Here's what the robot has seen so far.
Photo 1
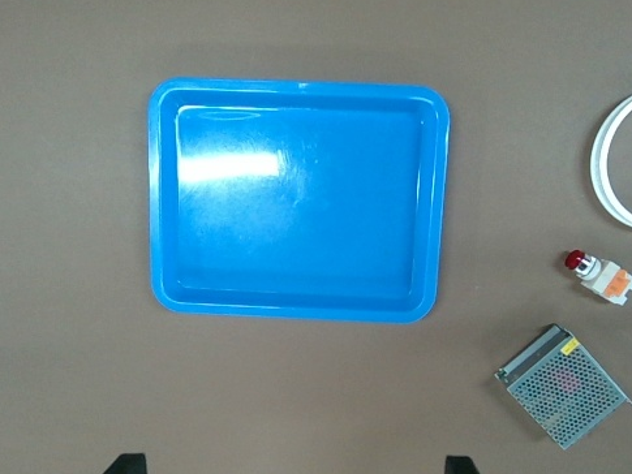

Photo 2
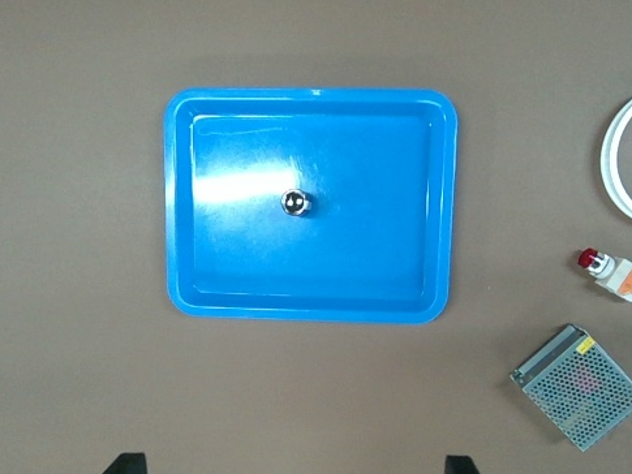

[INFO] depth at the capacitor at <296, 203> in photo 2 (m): 0.564
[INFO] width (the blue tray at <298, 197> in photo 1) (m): 0.335
